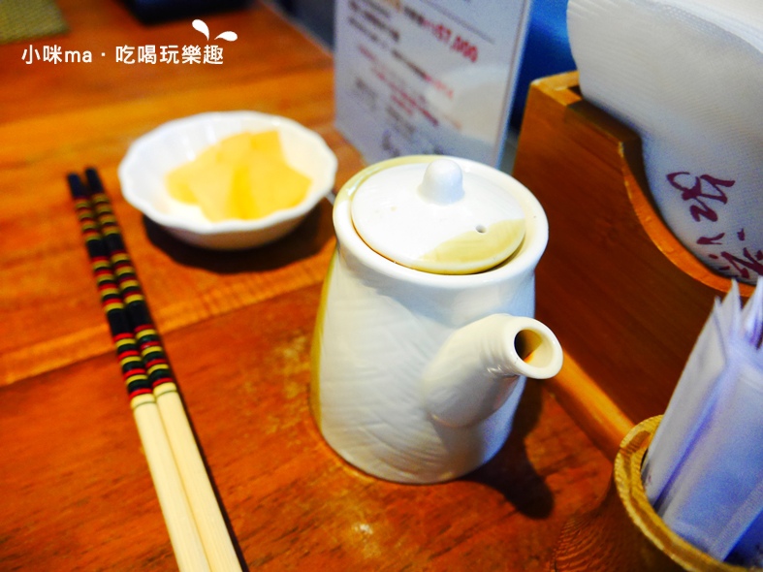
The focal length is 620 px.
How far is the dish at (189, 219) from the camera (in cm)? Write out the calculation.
Edge pixels: (117, 175), (336, 175)
True span ~ 9.6 cm
Apparent span = 336 - 117 = 219 px
Distance = focal length * true span / apparent span = 620 * 9.6 / 219 = 27.2 cm
